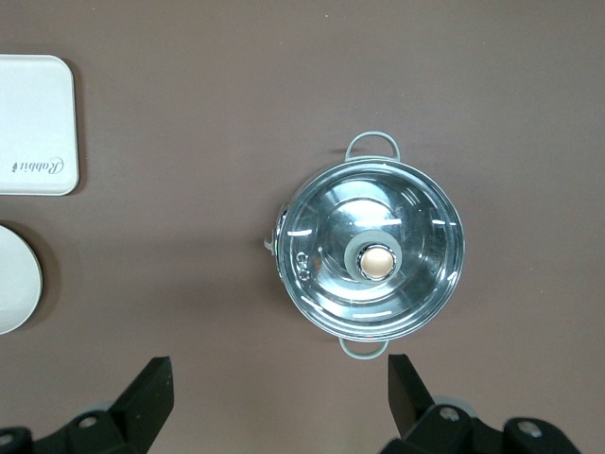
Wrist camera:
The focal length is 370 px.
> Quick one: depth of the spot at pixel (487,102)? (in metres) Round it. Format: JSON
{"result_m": 0.57}
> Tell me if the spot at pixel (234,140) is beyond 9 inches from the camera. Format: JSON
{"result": true}
